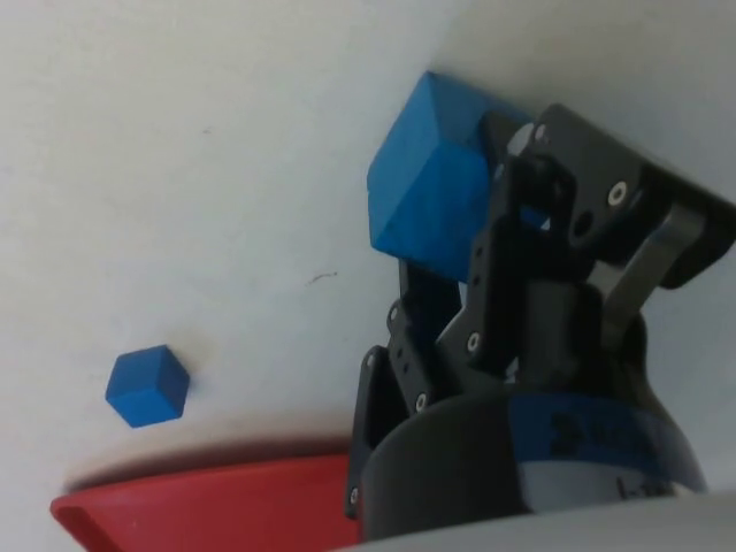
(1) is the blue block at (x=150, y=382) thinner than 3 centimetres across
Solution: No.
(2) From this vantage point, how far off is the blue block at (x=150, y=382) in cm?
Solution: About 34.9 centimetres.
